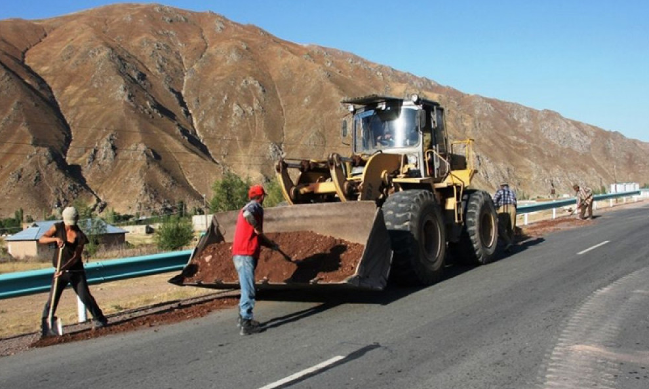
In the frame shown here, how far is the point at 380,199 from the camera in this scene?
9953 millimetres

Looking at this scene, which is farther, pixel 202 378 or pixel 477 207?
pixel 477 207

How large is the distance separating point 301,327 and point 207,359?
4.73 ft

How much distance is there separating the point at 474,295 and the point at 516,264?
3257 mm

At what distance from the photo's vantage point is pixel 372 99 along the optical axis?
1102 centimetres

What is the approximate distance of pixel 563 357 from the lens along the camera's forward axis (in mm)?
5529

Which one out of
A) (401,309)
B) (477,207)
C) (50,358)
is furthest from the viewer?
(477,207)

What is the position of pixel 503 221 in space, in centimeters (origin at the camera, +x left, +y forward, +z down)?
(-436, 1420, 64)

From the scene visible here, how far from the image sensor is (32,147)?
75.1 meters

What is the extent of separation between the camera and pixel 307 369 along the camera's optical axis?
5432mm

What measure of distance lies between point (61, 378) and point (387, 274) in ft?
13.9

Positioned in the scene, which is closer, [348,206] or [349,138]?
[348,206]

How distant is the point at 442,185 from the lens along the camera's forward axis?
11.1 meters

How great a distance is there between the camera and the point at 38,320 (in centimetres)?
1085

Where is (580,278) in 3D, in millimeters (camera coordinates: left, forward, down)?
(-4170, 9517, 1372)

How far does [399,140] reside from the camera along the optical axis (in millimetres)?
11092

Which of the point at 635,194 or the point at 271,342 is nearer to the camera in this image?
the point at 271,342

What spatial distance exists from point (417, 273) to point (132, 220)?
59.1 metres

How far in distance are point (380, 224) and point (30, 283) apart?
492 centimetres

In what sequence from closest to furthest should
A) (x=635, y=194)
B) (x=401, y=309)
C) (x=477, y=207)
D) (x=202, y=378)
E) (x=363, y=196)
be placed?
(x=202, y=378) < (x=401, y=309) < (x=363, y=196) < (x=477, y=207) < (x=635, y=194)

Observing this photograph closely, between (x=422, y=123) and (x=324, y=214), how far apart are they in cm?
295

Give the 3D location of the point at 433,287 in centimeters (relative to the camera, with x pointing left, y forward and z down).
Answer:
(-172, 920, 147)

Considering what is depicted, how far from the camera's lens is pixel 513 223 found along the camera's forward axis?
50.1 ft
